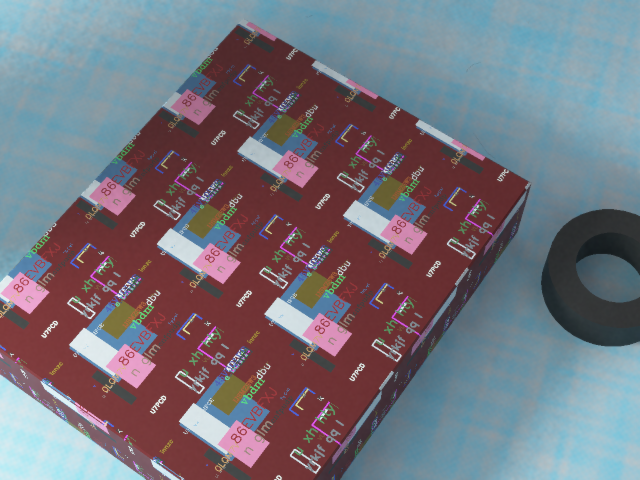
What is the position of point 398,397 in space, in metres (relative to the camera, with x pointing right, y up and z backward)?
(0.032, -0.063, -0.499)

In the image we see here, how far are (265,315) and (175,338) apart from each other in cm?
3.5

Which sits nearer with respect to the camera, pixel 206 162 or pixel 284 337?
pixel 284 337

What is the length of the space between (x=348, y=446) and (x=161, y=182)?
0.130 meters

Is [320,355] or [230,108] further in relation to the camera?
[230,108]

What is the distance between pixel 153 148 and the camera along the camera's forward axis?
506 millimetres

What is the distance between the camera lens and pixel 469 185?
1.632 feet

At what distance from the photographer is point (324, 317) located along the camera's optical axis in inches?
18.51

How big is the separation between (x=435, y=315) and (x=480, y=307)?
0.053 metres

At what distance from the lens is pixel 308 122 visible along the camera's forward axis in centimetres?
51.2

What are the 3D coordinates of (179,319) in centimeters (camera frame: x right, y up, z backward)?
(-5.3, -3.0, -47.0)

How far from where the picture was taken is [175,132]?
20.07 inches

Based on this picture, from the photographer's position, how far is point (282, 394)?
1.495ft

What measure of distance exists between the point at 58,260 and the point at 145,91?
0.119 meters

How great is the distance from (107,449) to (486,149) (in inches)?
8.34

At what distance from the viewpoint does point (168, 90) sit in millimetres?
572

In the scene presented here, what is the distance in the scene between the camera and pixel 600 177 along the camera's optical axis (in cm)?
54.9

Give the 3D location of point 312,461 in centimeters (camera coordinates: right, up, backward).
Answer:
(-0.3, -7.9, -44.4)

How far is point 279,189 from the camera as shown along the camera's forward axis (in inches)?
19.56

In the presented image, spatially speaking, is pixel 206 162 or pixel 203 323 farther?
pixel 206 162

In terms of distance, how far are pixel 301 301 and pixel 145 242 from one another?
0.066m
